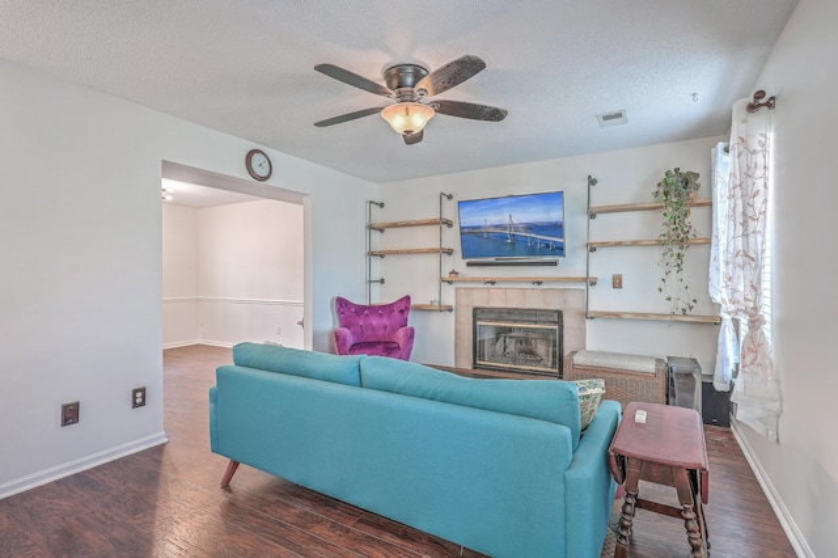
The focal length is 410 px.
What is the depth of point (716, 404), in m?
3.252
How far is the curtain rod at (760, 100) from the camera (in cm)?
218.5
